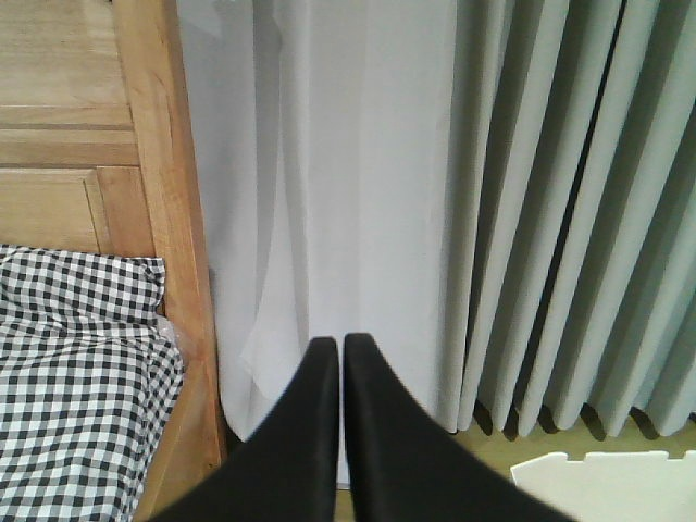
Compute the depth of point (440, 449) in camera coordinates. Roughly 7.5 cm
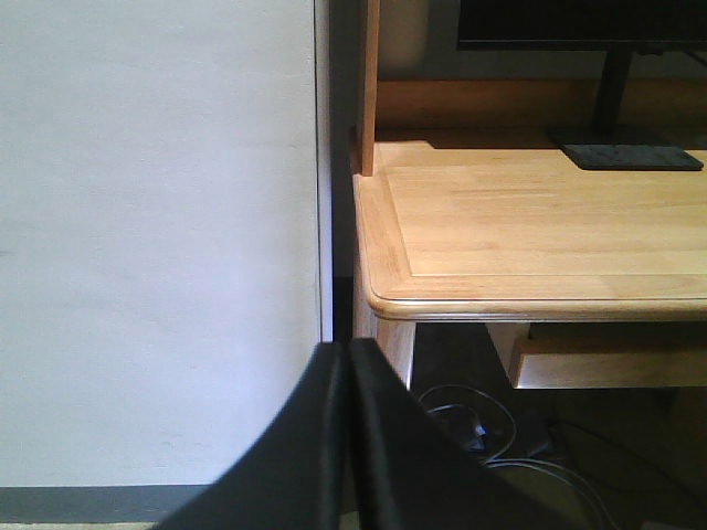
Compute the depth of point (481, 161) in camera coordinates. Roughly 79.0 cm
